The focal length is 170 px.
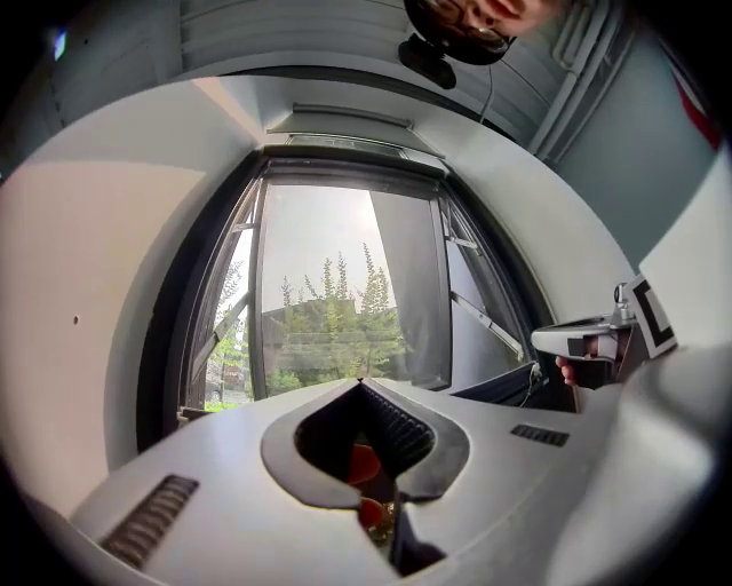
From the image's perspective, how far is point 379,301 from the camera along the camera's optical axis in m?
0.596

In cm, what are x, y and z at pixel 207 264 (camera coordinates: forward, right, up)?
(23.7, -27.0, 4.8)

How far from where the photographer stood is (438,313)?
64.7 cm

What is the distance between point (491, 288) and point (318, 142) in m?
0.786

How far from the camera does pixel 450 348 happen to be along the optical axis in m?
0.581

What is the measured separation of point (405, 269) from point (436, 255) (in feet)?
0.529

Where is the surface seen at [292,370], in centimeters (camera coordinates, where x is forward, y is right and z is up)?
(50.4, -22.9, -25.0)

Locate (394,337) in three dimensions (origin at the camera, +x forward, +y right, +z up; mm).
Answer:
(600, 107, -159)

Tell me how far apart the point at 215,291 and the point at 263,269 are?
203 millimetres

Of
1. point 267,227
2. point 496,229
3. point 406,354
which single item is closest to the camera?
point 496,229

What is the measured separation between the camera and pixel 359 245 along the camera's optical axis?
0.596 meters

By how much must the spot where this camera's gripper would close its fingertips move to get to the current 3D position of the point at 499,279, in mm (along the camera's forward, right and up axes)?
(283, 353, 87)

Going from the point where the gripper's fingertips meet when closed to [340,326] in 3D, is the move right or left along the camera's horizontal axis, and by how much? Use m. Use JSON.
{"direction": "left", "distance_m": 0.085}

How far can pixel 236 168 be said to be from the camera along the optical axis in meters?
0.338

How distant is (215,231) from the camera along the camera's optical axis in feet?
0.861

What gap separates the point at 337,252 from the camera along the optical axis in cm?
57.4

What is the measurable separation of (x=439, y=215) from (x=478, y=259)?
250 millimetres

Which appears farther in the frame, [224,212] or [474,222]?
[474,222]

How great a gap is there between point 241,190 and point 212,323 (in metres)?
0.322

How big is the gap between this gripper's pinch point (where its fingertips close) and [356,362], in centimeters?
48.6

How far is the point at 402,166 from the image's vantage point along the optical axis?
0.561 m

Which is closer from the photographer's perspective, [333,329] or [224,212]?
[224,212]

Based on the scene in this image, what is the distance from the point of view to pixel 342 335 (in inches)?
21.74

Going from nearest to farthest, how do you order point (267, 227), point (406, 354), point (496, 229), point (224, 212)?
point (224, 212), point (496, 229), point (267, 227), point (406, 354)

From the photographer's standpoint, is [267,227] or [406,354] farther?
[406,354]

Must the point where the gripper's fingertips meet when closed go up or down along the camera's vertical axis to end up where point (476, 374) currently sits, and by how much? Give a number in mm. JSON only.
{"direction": "down", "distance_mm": 266}

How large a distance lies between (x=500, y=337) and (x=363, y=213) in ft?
1.983
